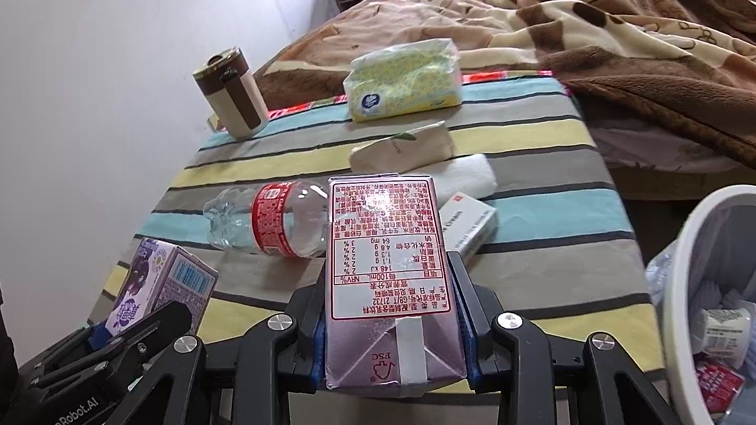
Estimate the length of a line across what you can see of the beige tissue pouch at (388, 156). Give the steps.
Actual span ≈ 8.9 cm
Edge pixels: (350, 167), (452, 138)
Span in the image = √((452 − 350)² + (167 − 138)²) = 106 px
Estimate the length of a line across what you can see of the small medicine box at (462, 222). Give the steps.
Actual span ≈ 3.9 cm
Edge pixels: (442, 205), (485, 242)
Span in the image = √((485 − 442)² + (242 − 205)²) = 57 px
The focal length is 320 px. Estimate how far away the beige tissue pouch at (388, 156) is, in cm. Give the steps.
Distance from the camera = focal length × actual span ÷ span in the image = 320 × 8.9 ÷ 106 = 26.9 cm
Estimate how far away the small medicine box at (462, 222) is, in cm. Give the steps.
Distance from the camera = focal length × actual span ÷ span in the image = 320 × 3.9 ÷ 57 = 21.9 cm
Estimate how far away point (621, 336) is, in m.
0.133
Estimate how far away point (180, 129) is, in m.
1.166
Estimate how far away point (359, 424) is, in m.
0.144
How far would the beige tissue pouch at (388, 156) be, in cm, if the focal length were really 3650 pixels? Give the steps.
Distance from the camera = focal length × actual span ÷ span in the image = 3650 × 8.9 ÷ 106 = 306.5 cm
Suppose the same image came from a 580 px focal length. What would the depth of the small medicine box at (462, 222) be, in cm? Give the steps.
Distance from the camera = focal length × actual span ÷ span in the image = 580 × 3.9 ÷ 57 = 39.7 cm
